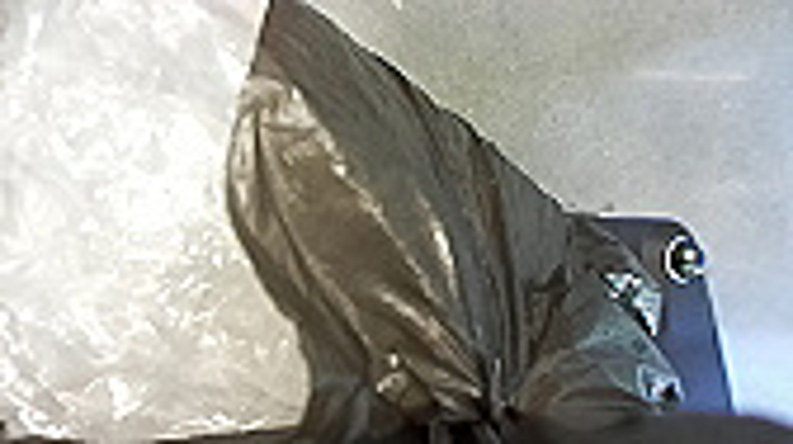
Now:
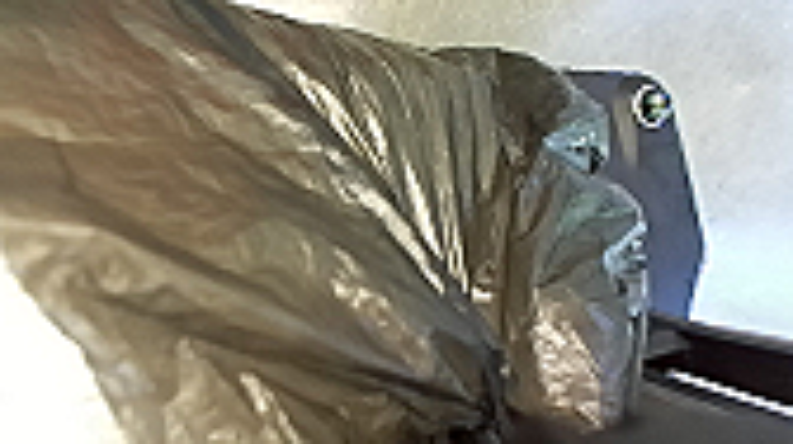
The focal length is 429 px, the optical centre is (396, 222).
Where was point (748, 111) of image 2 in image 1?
[750, 241]
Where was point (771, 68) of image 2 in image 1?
[775, 202]
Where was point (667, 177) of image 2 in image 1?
[687, 341]
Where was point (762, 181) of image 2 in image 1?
[757, 313]
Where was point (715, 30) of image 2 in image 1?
[726, 160]
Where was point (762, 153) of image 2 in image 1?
[760, 284]
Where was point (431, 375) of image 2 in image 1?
out of view
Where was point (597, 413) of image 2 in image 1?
out of view
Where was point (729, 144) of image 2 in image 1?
[730, 272]
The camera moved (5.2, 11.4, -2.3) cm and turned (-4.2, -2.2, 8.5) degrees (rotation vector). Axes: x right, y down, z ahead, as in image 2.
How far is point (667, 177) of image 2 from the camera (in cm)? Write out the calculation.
Same point in image 1: (687, 341)
Lens distortion: small
Corrected for the turn = (687, 341) rotated by (4.2, 2.2, -8.5) degrees = (720, 265)
Disparity in y = 265 − 177 = 88 px
Pixels from centre = 265 − 222 = 43 px
Depth = (focal length × move down − pixels from centre × move ahead) ÷ disparity = (429 × 11.4 − 43 × (-2.3)) ÷ 88 = (4890.6 − (-98.9)) ÷ 88 = 4989.5 ÷ 88 = 56.7 cm
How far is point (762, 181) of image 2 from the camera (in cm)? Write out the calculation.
Same point in image 1: (757, 313)
Lens distortion: small
Corrected for the turn = (757, 313) rotated by (4.2, 2.2, -8.5) degrees = (790, 227)
Disparity in y = 227 − 181 = 46 px
Pixels from centre = 227 − 222 = 5 px
Depth = (focal length × move down − pixels from centre × move ahead) ÷ disparity = (429 × 11.4 − 5 × (-2.3)) ÷ 46 = (4890.6 − (-11.5)) ÷ 46 = 4902.1 ÷ 46 = 106.6 cm
